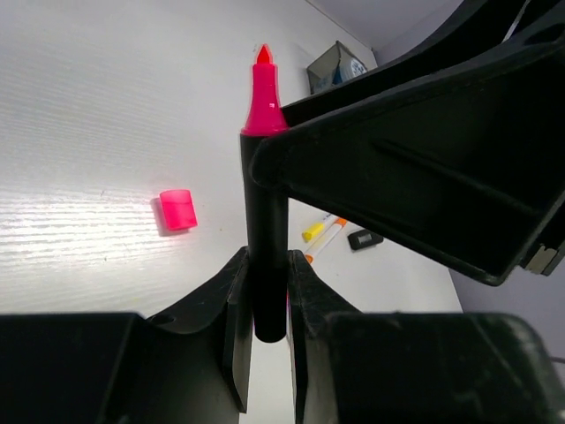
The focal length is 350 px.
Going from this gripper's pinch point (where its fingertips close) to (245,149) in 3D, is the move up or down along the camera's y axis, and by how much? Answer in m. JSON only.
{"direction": "up", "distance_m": 0.037}

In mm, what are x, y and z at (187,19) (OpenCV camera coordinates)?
(-107, -216, 375)

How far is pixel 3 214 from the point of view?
199 millimetres

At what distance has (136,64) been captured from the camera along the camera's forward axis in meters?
0.304

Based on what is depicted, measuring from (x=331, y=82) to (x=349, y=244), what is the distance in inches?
9.25

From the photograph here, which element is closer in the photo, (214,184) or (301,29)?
(214,184)

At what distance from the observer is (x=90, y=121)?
25.6cm

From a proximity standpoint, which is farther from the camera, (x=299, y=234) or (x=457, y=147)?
(x=299, y=234)

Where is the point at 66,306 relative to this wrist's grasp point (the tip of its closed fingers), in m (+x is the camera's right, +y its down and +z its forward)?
(-0.126, 0.038, 0.057)

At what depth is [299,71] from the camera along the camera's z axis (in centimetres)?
52.6

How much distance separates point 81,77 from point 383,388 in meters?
0.309

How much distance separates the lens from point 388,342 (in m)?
0.033

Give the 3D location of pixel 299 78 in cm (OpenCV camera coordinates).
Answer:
(2.2, -20.9, 52.0)

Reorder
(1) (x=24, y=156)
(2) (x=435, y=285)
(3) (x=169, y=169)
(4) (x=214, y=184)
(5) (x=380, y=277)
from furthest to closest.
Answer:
(2) (x=435, y=285), (5) (x=380, y=277), (4) (x=214, y=184), (3) (x=169, y=169), (1) (x=24, y=156)

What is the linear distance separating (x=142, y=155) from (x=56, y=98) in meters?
0.068

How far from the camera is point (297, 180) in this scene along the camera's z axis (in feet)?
0.325

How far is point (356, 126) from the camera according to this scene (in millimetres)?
94

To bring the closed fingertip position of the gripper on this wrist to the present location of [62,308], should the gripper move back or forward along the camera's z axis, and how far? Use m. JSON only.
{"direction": "forward", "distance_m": 0.055}

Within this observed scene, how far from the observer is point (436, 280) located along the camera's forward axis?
65.6cm

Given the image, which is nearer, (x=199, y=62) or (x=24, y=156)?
(x=24, y=156)

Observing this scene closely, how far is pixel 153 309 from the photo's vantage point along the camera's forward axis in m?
0.244

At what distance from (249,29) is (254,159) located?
0.434 m

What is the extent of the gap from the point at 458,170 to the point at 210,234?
0.781 ft

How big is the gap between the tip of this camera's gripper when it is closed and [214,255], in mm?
160

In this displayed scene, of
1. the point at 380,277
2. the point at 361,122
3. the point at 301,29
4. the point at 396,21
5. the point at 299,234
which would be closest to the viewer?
the point at 361,122

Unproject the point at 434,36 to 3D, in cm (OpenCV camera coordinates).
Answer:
(5.7, -6.8, 12.9)

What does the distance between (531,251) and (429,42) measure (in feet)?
0.266
